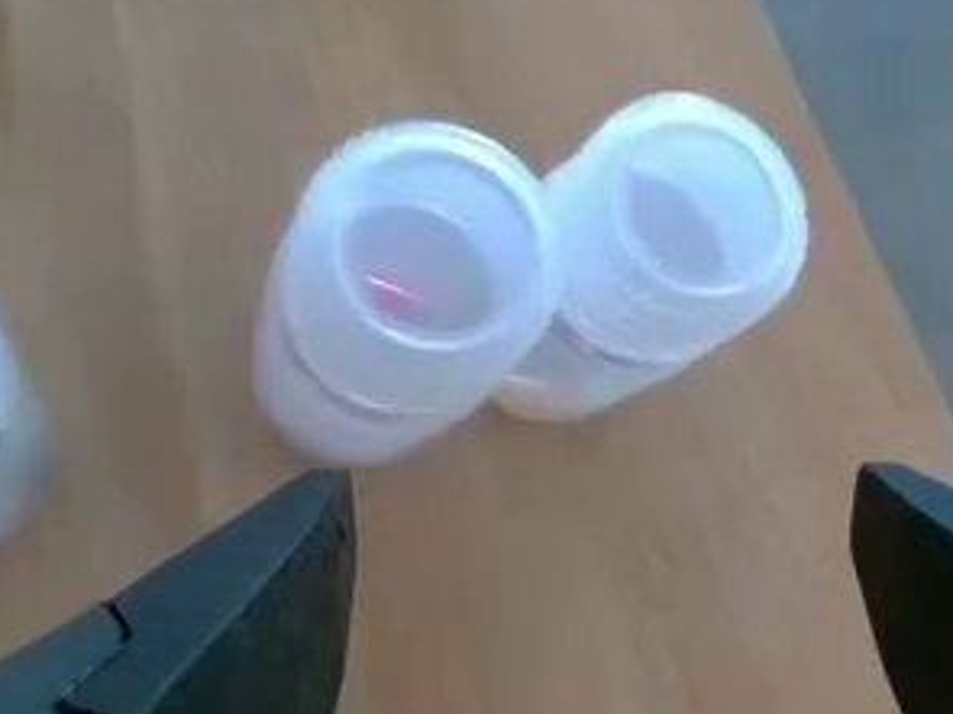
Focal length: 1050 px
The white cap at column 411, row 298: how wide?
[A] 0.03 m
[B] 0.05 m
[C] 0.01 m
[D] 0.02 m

[A] 0.03 m

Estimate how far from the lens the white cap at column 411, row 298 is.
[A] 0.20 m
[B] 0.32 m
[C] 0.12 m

[C] 0.12 m

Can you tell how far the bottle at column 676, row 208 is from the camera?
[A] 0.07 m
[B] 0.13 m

[B] 0.13 m

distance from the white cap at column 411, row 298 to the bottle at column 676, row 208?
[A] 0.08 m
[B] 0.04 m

[B] 0.04 m

